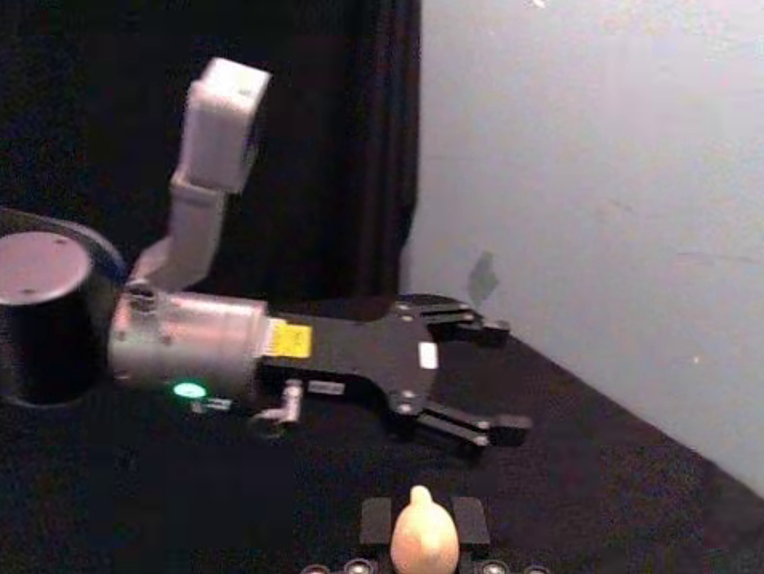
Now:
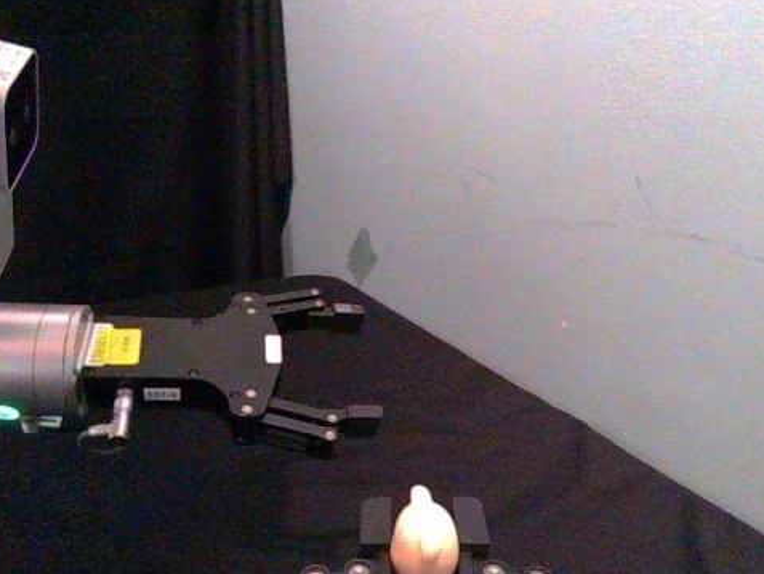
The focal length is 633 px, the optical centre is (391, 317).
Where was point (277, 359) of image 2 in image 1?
[432, 365]
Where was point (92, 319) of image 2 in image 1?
[268, 314]
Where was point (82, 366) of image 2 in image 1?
[260, 355]
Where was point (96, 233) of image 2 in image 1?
[233, 238]
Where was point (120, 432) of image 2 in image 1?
[291, 417]
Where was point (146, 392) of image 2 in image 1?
[311, 384]
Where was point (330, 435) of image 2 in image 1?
[481, 440]
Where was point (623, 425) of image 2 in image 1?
[757, 468]
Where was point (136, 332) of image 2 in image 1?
[307, 329]
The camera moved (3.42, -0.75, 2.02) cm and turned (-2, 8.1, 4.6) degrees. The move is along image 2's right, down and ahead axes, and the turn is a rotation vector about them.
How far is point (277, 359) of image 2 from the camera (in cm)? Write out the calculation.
In image 1: (432, 365)
Lens distortion: small
Without the rotation = (432, 365) rotated by (2, -8.1, -4.6) degrees = (345, 343)
Shift in x = 345 − 277 = 68 px
Pixels from centre = 345 − 391 = -46 px
Depth = (focal length × move right − pixels from centre × move ahead) ÷ shift = (633 × 3.42 − (-46) × 2.02) ÷ 68 = (2164.86 − (-92.92)) ÷ 68 = 2257.78 ÷ 68 = 33.2 cm
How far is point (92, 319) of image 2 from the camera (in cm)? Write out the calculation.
In image 1: (268, 314)
Lens distortion: small
Without the rotation = (268, 314) rotated by (2, -8.1, -4.6) degrees = (171, 305)
Shift in x = 171 − 92 = 79 px
Pixels from centre = 171 − 391 = -220 px
Depth = (focal length × move right − pixels from centre × move ahead) ÷ shift = (633 × 3.42 − (-220) × 2.02) ÷ 79 = (2164.86 − (-444.4)) ÷ 79 = 2609.26 ÷ 79 = 33.0 cm
